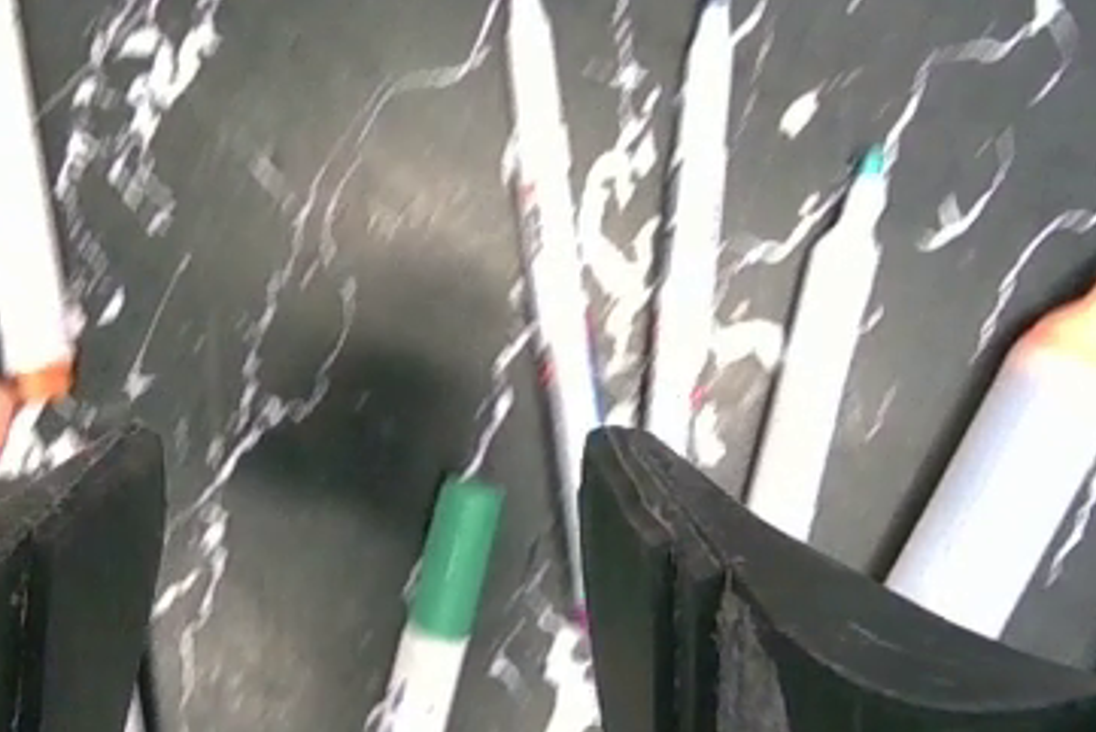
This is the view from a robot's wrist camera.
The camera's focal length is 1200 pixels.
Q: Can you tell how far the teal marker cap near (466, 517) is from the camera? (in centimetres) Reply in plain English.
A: Along the camera's viewing axis, the teal marker cap near (466, 517) is 23.1 centimeters out.
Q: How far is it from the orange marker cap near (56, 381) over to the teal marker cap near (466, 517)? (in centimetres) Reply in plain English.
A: From the orange marker cap near (56, 381) to the teal marker cap near (466, 517) it is 8.4 centimeters.
